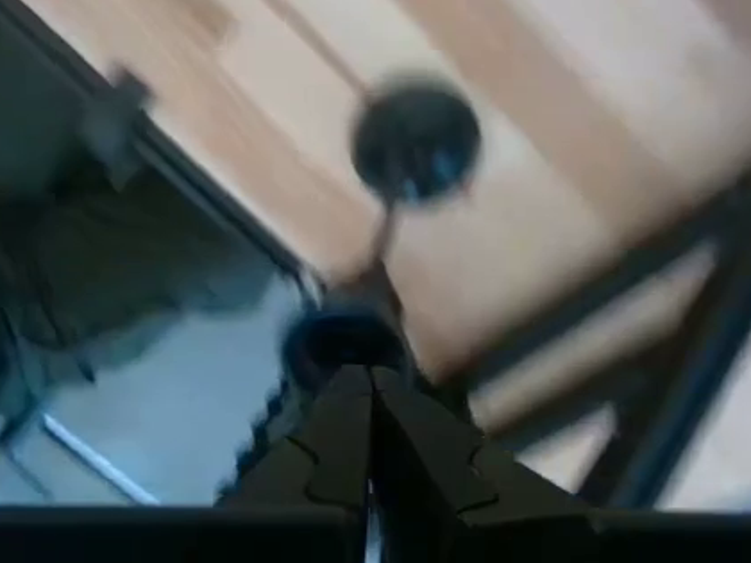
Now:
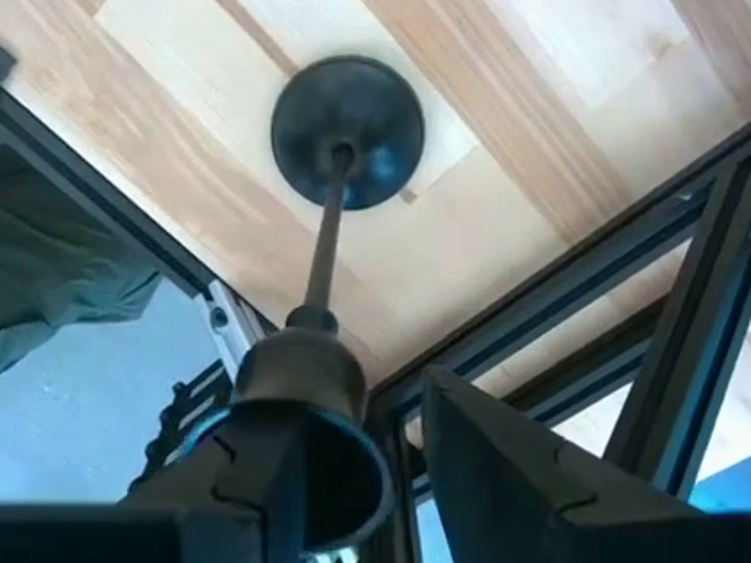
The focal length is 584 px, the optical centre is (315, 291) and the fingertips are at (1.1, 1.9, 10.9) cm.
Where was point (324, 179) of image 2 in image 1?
[392, 188]
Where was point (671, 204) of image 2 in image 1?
[722, 210]
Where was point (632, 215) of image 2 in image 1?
[684, 214]
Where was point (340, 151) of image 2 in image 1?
[405, 157]
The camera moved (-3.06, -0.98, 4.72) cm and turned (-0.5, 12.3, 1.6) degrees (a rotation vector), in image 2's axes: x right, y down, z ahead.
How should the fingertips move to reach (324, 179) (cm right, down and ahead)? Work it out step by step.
Match in image 1: (392, 188)
Lens distortion: small
Corrected for the turn = (392, 188) rotated by (0.5, -12.3, -1.6) degrees = (263, 183)
Parallax in x = 263 - 324 = -61 px
Pixels from centre = 263 - 315 = -52 px
Depth = (focal length * move right - pixels from centre * move ahead) / parallax = (584 * (-3.06) - (-52) * 4.72) / (-61) = (-1787.04 - (-245.44)) / (-61) = -1541.6 / (-61) = 25.3 cm
Right of the camera = (x - centre x) * depth / focal length = (324 - 315) * 25.3 / 584 = 0.4 cm
Down from the camera = (y - centre y) * depth / focal length = (179 - 291) * 25.3 / 584 = -4.9 cm
From the fingertips = (right, down, depth) - fingertips = (0.4, -4.9, 25.3) - (1.1, 1.9, 10.9) = (-0.7, -6.8, 14.4) cm
Would the fingertips close on that exact spot? no
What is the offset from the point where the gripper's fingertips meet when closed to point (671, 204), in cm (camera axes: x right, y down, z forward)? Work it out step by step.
Match in image 1: (722, 210)
Lens distortion: small
Corrected for the turn = (722, 210) rotated by (0.5, -12.3, -1.6) degrees = (556, 206)
Parallax in x = 556 - 671 = -115 px
Pixels from centre = 556 - 315 = 241 px
Depth = (focal length * move right - pixels from centre * move ahead) / parallax = (584 * (-3.06) - 241 * 4.72) / (-115) = (-1787.04 - 1137.52) / (-115) = -2924.56 / (-115) = 25.4 cm
Right of the camera ~ 15.6 cm
Down from the camera ~ -3.8 cm
From the fingertips = (right, down, depth) - fingertips = (15.6, -3.8, 25.4) - (1.1, 1.9, 10.9) = (14.5, -5.7, 14.5) cm
Would the fingertips close on that exact spot? no
